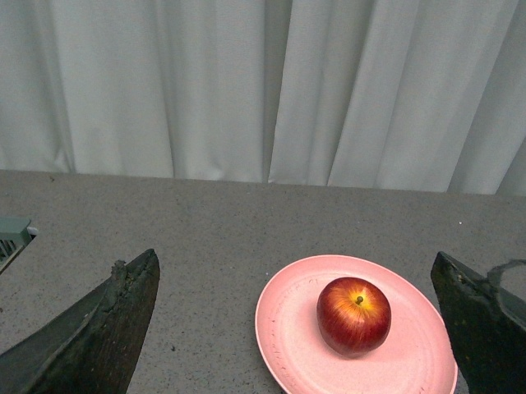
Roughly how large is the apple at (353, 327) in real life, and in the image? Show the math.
Physical size: about 8.3 cm
Edges: (353, 277), (353, 357)
Size in pixels = 357 - 277 = 80 px
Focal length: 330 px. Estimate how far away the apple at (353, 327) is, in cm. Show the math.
Distance = focal length * physical size / size in pixels = 330 * 8.3 / 80 = 34.2 cm
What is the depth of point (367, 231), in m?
0.580
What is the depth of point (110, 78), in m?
0.577
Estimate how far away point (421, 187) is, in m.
0.709
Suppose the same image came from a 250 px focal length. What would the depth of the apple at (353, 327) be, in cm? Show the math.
Distance = focal length * physical size / size in pixels = 250 * 8.3 / 80 = 25.9 cm
